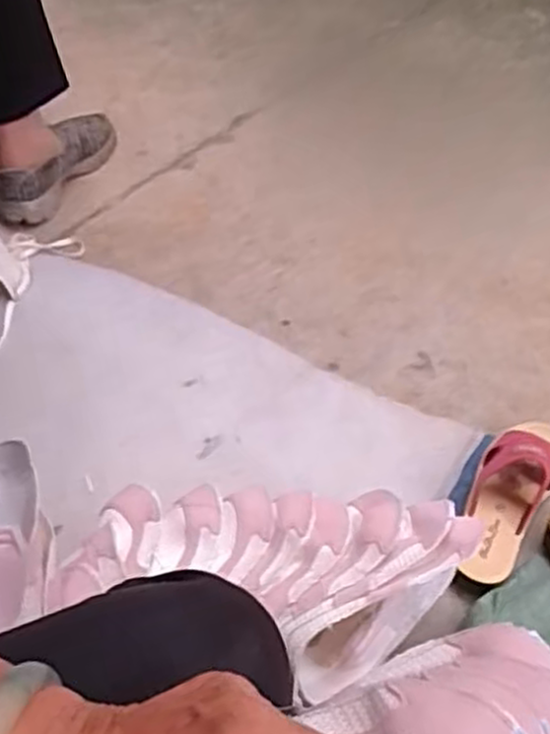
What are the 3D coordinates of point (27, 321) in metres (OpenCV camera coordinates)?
(-0.330, -0.055, 1.061)

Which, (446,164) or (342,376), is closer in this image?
(342,376)

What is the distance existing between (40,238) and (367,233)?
1.532ft

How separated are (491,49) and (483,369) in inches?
30.34

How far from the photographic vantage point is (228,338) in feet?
3.364

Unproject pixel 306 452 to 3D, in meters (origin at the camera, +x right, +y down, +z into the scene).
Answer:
(0.037, 0.103, 0.908)

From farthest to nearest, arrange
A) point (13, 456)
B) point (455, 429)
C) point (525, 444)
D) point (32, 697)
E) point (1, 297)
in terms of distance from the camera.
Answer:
1. point (1, 297)
2. point (455, 429)
3. point (525, 444)
4. point (13, 456)
5. point (32, 697)

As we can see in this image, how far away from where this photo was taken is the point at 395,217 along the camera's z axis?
1.161 m

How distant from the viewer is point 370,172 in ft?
4.137

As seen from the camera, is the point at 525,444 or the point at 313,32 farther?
the point at 313,32

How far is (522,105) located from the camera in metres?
1.388

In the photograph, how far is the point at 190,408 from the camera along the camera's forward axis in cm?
95.4

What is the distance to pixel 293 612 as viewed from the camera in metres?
0.625

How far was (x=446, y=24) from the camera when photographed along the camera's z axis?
1524mm

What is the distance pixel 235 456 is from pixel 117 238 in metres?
0.407

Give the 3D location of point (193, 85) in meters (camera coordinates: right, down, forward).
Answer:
(-0.136, -0.465, 1.395)

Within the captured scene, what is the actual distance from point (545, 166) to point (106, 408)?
79.1cm

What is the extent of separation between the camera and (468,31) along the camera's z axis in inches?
59.54

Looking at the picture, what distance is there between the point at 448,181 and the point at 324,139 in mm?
215

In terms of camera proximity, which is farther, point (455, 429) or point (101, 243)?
point (101, 243)

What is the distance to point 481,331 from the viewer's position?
101.2 cm

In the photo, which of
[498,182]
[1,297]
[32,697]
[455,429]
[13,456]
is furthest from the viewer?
[498,182]

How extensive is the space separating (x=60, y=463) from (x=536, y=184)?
824 mm
